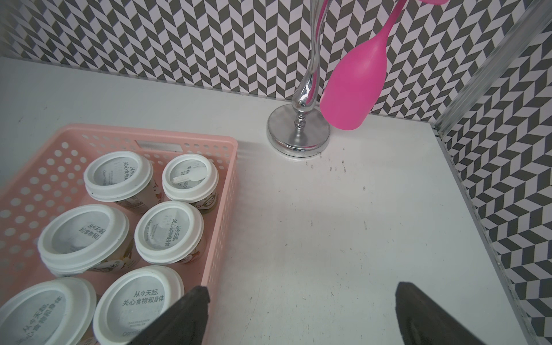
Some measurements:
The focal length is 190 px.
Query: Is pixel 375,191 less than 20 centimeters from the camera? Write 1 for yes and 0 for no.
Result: 0
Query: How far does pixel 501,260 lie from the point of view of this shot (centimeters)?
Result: roughly 39.6 centimeters
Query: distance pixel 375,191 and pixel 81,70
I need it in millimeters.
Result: roughly 751 millimeters
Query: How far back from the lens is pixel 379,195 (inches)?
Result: roughly 15.5 inches
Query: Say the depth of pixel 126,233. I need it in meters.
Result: roughly 0.232 meters
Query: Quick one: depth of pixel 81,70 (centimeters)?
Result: roughly 48.0 centimeters
